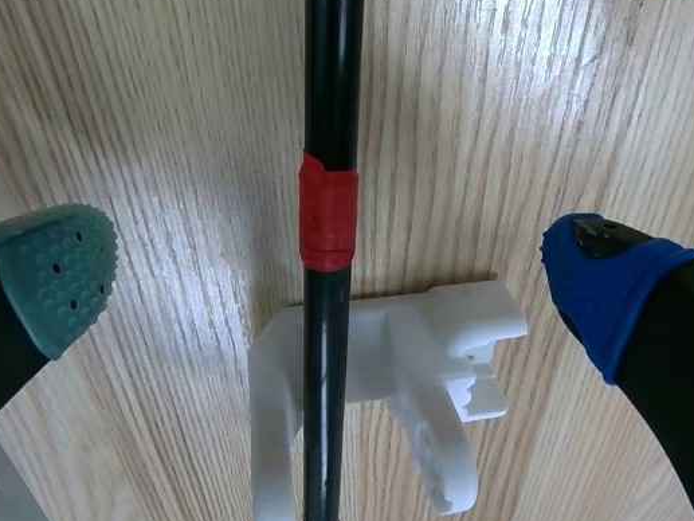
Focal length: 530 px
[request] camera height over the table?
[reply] The lens's height over the table is 124 mm.
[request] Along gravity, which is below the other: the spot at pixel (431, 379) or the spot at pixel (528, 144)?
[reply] The one that's lower is the spot at pixel (528, 144).
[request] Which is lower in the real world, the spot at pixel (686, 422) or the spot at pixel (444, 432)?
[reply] The one that's lower is the spot at pixel (444, 432).
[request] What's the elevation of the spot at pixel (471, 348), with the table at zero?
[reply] Relative to the table, the height of the spot at pixel (471, 348) is 23 mm.
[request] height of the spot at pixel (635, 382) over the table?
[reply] The spot at pixel (635, 382) is 78 mm above the table.
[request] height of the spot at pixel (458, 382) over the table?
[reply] Relative to the table, the height of the spot at pixel (458, 382) is 30 mm.
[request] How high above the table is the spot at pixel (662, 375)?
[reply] The spot at pixel (662, 375) is 82 mm above the table.
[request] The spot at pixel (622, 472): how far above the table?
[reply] Relative to the table, the height of the spot at pixel (622, 472) is 0 mm.
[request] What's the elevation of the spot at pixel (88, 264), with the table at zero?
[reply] Measured up from the table, the spot at pixel (88, 264) is at 38 mm.
